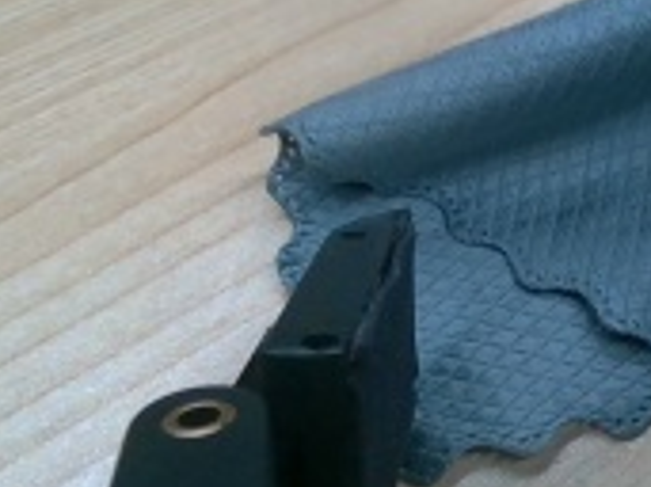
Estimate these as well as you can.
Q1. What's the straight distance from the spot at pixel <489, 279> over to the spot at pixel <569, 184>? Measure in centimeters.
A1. 1.8 cm

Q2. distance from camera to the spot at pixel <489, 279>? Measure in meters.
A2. 0.104 m

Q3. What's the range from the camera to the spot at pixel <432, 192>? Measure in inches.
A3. 4.5 in

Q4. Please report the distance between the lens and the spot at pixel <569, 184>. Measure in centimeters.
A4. 10.9 cm

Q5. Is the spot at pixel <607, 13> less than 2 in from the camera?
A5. No

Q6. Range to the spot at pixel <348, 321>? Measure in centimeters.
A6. 7.5 cm

